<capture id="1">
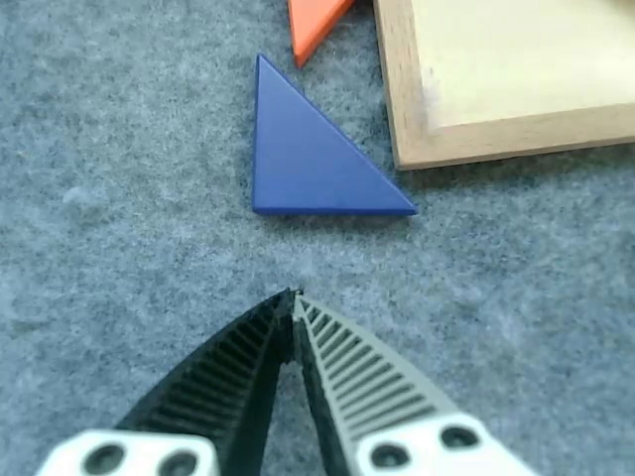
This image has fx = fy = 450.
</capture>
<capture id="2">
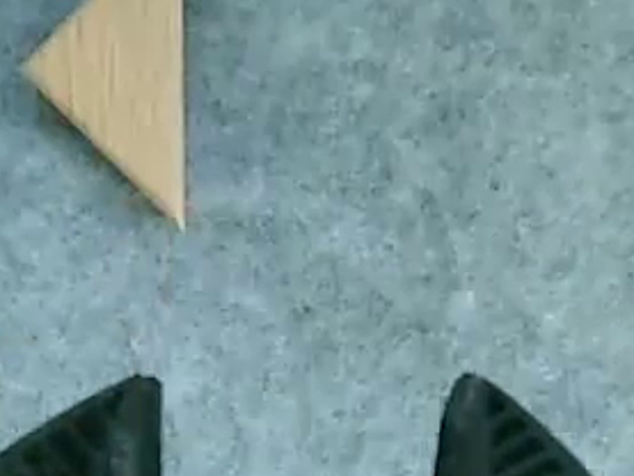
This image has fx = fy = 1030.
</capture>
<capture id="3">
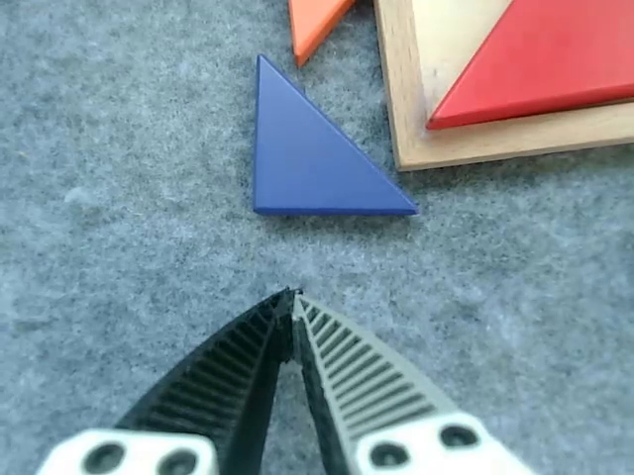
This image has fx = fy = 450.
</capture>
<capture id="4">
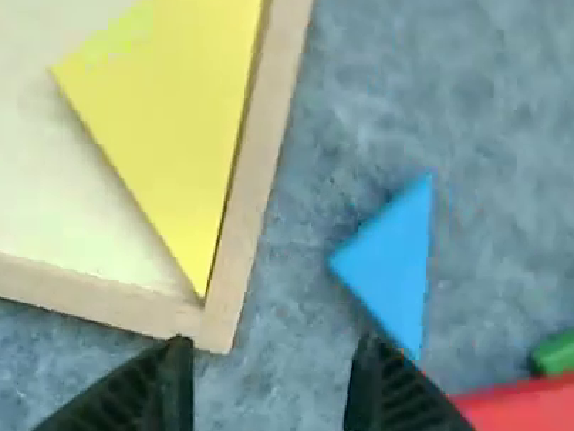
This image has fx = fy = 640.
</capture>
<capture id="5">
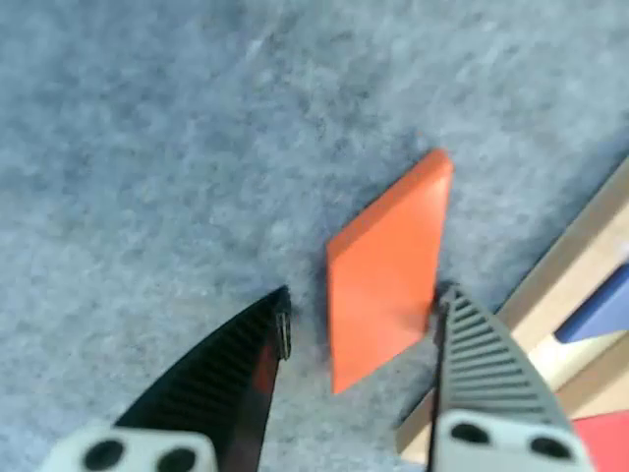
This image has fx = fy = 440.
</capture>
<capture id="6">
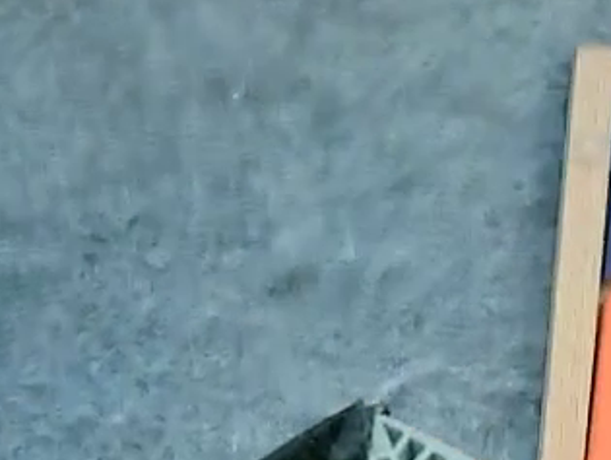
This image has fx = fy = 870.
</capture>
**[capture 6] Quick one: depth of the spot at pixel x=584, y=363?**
0.193 metres

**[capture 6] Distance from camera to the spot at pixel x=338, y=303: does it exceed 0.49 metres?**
no

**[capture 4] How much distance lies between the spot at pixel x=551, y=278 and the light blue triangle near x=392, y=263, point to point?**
0.043 metres

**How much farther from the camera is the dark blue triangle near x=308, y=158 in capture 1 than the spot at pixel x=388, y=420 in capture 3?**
0.048 metres

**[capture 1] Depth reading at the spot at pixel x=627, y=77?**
0.131 metres

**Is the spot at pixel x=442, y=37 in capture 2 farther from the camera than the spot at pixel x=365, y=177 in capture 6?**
no

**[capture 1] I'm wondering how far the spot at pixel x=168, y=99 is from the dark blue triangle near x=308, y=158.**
0.050 metres

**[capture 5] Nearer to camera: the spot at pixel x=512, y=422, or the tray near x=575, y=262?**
the spot at pixel x=512, y=422

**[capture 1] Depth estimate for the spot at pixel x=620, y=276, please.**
0.131 metres

